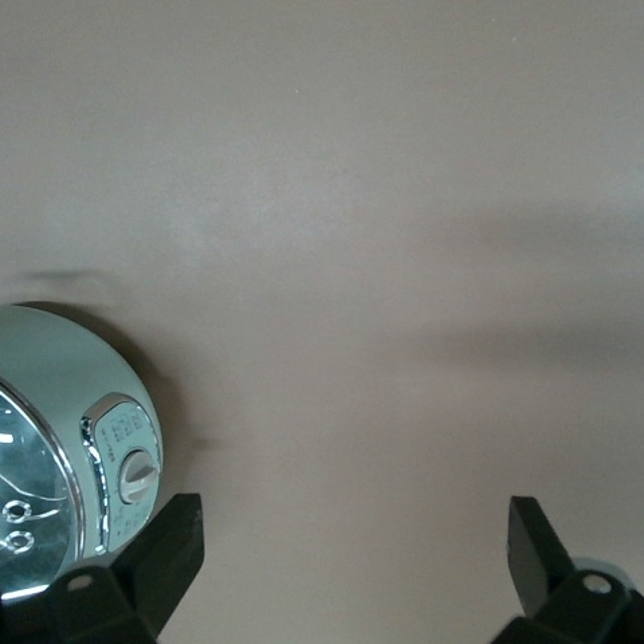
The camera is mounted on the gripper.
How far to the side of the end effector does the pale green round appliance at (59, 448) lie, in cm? left: 21.0 centimeters
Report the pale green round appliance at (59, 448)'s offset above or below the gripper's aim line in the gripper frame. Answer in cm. down: 3.5 centimeters
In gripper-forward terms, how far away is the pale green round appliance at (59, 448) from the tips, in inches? 7.0 inches
